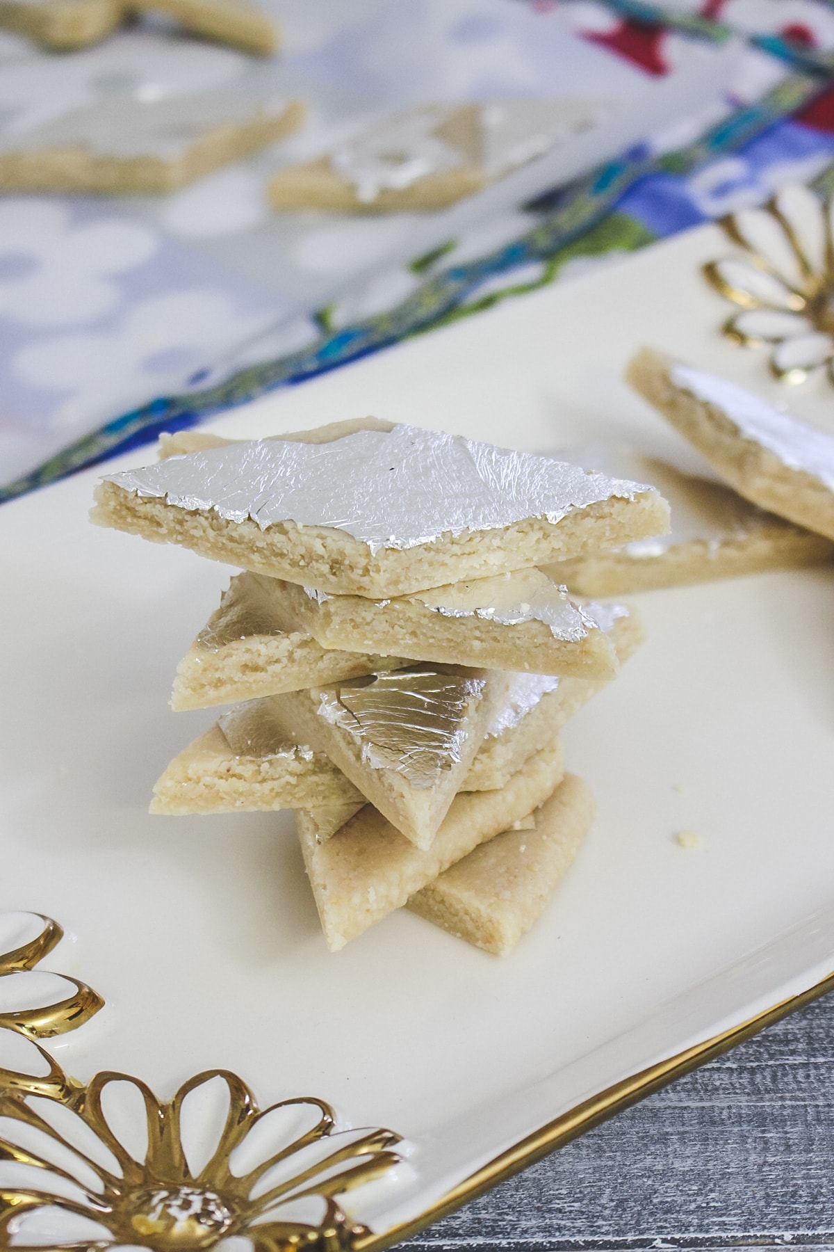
> Depth of the stack of kaju katli located at (393, 660) from the viewer?
21.0 cm.
> How far apart, point to point, are the stack of kaju katli located at (393, 660) and the white enamel petal located at (305, 1162)?
5.8 cm.
> For this image, determine the depth of the pale cream sweet located at (378, 511).
19.8 cm.
> which of the spot at (755, 819) and the white enamel petal located at (305, 1162) does the camera see from farther away
The spot at (755, 819).
> How far off is the spot at (812, 595) from whoever took this picture?
26.9 cm.
> What's the distance to the edible silver foil located at (375, 486) from the camera position?
20.2 cm.
> Find the depth of the spot at (760, 701).
24.9 cm.
> Is distance camera to the spot at (14, 942) smaller than 10 cm? Write 1 for yes and 0 for no.
0
